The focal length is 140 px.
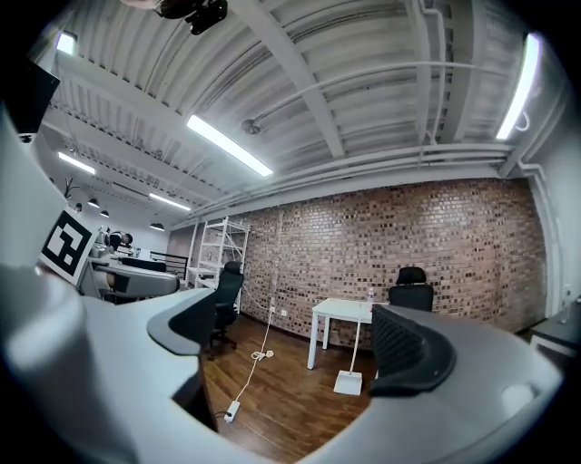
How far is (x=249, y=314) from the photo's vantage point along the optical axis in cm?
228.9

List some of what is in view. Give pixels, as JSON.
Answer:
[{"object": "dustpan", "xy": [347, 383]}]

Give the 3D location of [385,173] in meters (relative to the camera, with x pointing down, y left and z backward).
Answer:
(-0.819, -1.379, -1.741)

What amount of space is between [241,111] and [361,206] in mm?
2042

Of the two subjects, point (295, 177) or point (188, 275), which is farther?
point (188, 275)

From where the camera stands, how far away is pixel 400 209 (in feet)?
5.04

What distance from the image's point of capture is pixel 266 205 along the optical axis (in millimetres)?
2799

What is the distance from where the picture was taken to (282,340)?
5.444ft

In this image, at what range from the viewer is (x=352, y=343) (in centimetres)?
137.3

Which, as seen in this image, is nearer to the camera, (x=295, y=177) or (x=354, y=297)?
(x=354, y=297)

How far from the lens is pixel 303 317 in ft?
5.90

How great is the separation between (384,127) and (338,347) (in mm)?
2972

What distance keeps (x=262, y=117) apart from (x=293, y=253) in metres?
1.98

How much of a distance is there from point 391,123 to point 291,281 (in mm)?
2639

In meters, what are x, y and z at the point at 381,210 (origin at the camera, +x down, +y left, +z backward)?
(-0.238, -1.209, -1.672)

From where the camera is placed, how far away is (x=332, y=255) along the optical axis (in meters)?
1.86

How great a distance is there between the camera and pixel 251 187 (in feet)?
7.87

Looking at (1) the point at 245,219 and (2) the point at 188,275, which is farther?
(2) the point at 188,275
